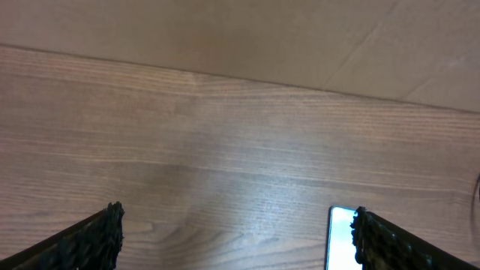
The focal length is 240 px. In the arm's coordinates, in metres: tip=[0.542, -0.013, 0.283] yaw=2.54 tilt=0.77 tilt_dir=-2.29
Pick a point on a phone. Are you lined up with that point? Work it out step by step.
Phone: pixel (341, 239)
Going straight down, the gripper lands at: (218, 215)
Error right in the image: about 0.187 m
Error up in the image: about -0.033 m
Image right, in the arm's axes = (cos(yaw), sin(yaw)) = (cos(2.54), sin(2.54)) = (-0.824, 0.566)
Image up, in the arm's axes = (-sin(yaw), cos(yaw)) = (-0.566, -0.824)
Move = error right * image right + error up * image up = 0.187 * (-0.824, 0.566) + (-0.033) * (-0.566, -0.824) = (-0.135, 0.133) m
Goal = tip + move = (0.542, -0.013) + (-0.135, 0.133) = (0.407, 0.120) m
Distance to move = sqrt((-0.135)^2 + 0.133^2) = 0.190 m
Lined up (within 0.02 m)? 0.190 >= 0.02, so no
